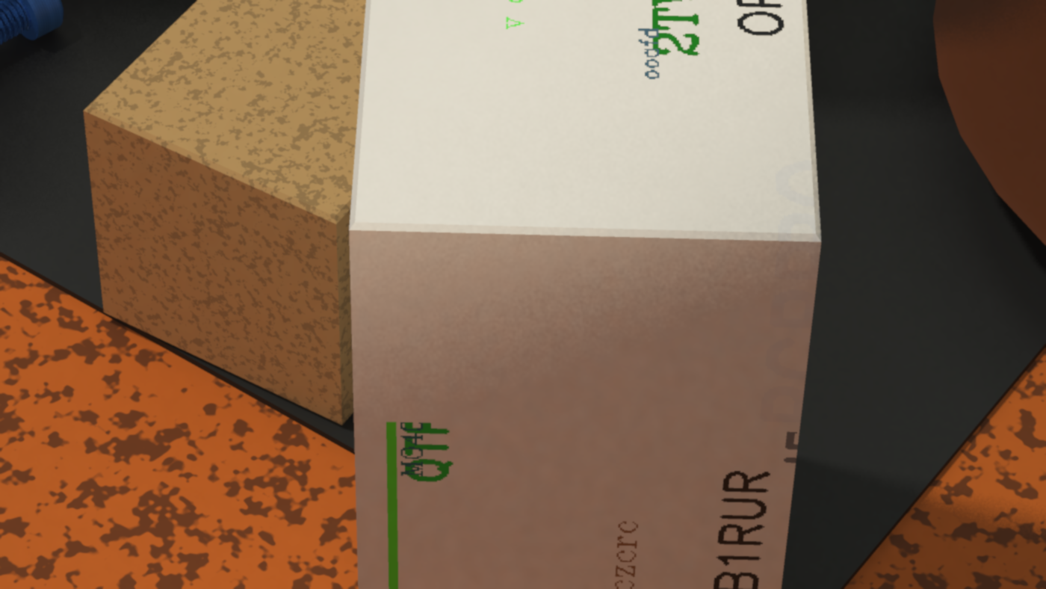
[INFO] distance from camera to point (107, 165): 60.5 cm
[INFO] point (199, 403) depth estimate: 62.3 cm
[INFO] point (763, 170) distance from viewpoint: 48.6 cm
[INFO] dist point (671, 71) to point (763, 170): 2.4 cm
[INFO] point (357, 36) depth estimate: 61.2 cm
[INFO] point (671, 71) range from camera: 50.1 cm
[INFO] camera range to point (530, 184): 48.4 cm
